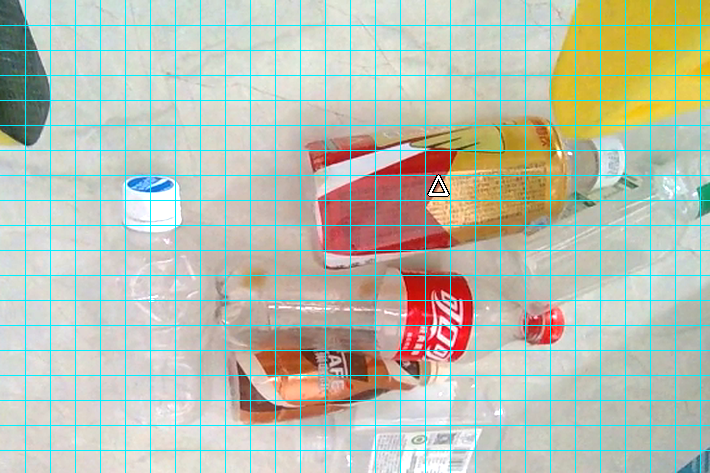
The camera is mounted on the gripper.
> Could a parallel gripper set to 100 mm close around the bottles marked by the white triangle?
Yes.
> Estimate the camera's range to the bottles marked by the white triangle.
~263 mm.
